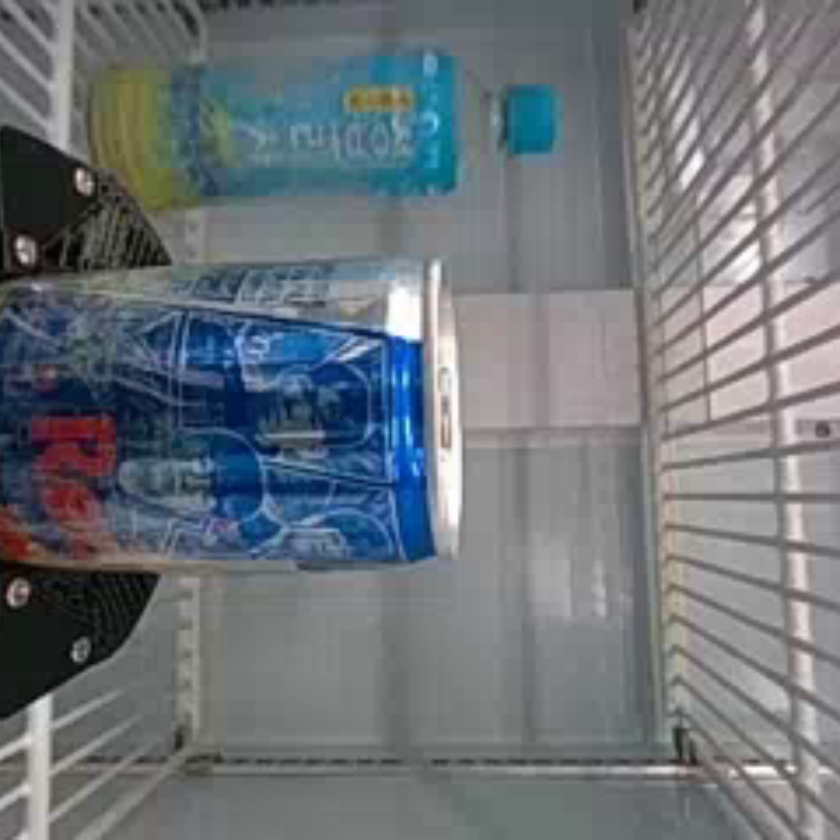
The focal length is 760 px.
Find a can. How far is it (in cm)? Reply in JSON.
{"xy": [155, 418], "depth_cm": 11.7}
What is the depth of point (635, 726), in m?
0.446
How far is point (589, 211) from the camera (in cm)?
48.7
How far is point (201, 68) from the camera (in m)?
0.332
